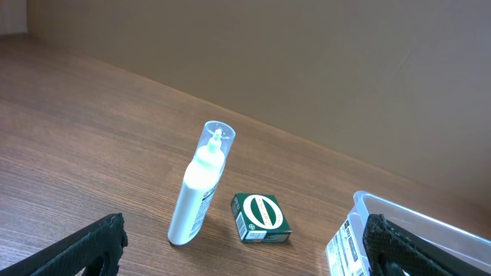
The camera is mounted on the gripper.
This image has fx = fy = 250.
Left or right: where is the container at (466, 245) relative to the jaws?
right
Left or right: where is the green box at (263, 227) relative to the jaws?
right
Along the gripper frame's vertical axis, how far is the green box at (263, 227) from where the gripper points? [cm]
15.9 down
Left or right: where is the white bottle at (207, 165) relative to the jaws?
left
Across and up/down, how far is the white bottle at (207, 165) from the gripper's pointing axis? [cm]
3.5 left, then 5.3 down
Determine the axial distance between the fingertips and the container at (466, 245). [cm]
16.1
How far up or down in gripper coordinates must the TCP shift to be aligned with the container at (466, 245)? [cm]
19.9 down
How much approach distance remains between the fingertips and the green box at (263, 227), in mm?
155
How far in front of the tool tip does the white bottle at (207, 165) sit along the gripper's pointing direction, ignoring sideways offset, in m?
0.127
